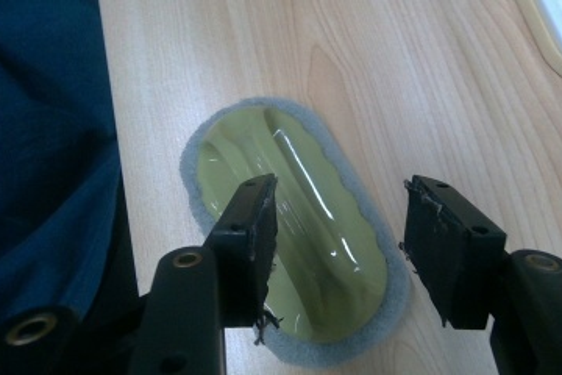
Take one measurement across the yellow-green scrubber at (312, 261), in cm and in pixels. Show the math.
True size ≈ 12.6 cm
Edges: (227, 108), (363, 351)
Size in pixels = √((363 − 227)² + (351 − 108)²) = 278 px
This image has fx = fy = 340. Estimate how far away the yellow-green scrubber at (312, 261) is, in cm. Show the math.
Depth = focal length × true size / size in pixels = 340 × 12.6 / 278 = 15.4 cm
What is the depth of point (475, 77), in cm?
20.4
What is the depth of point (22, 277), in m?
0.215
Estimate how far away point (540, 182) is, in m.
0.190
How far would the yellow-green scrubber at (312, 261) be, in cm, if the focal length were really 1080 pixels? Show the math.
Depth = focal length × true size / size in pixels = 1080 × 12.6 / 278 = 48.9 cm
